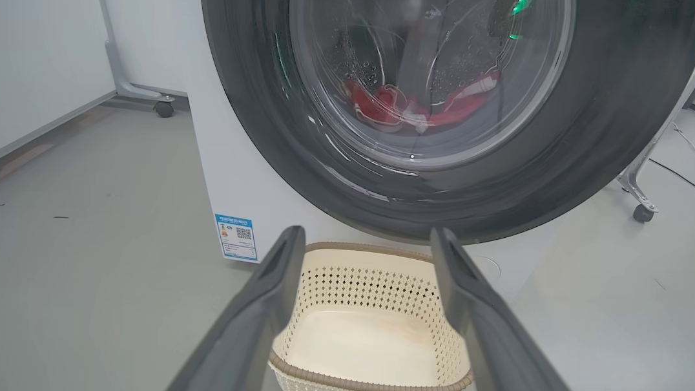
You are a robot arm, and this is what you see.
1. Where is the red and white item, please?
Inside the washing machine
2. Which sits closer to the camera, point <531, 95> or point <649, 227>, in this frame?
point <531, 95>
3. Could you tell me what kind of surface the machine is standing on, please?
A smooth grey floor
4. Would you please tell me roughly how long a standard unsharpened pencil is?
A standard unsharpened pencil is about 19 centimetres long.
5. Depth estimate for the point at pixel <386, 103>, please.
0.422 m
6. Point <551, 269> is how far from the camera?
0.648 m
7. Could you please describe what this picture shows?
A gripper is held over an empty cream-coloured perforated basket in front of a white front-loading washing machine with something red and white inside.
